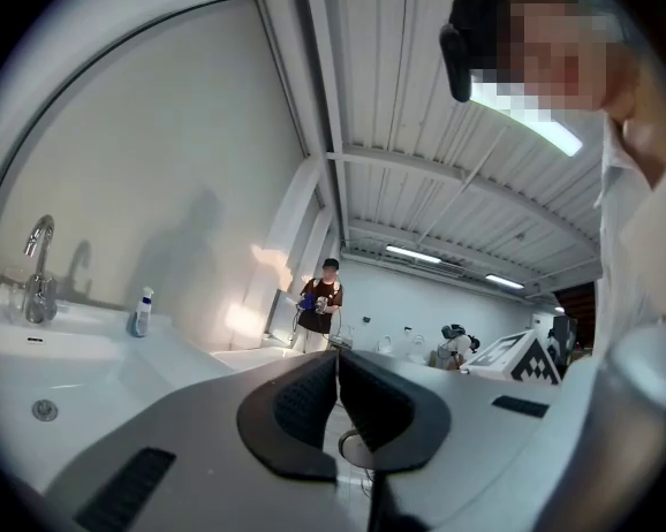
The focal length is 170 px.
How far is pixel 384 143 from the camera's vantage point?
62.00 inches

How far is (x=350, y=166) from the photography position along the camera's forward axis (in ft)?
6.706

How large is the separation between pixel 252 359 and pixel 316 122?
1.965m

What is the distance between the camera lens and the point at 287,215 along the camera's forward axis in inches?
58.69

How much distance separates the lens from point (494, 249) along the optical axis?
2515 millimetres

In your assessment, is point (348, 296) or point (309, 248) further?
point (348, 296)

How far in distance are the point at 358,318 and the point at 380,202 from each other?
2.498 meters

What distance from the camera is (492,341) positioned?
122.68 inches

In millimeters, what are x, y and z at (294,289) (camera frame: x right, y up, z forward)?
(-509, -310, 2243)

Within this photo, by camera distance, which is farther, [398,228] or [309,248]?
[398,228]

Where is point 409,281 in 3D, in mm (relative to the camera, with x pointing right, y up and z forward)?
(1768, -355, 3795)

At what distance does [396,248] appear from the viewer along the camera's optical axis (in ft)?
10.527

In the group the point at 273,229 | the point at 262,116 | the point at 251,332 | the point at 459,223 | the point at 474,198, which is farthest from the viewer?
the point at 459,223

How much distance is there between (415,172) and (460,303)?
3427mm

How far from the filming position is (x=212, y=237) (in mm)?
882

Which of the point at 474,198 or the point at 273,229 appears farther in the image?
the point at 474,198

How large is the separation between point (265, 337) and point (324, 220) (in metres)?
1.766

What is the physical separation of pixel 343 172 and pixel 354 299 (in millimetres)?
2748

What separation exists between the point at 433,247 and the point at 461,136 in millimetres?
2055

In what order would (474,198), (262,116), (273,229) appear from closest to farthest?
(262,116), (273,229), (474,198)

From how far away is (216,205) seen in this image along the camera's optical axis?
2.776ft

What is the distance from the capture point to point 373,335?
363.7cm

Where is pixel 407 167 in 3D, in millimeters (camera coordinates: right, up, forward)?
(752, 1013, 1563)
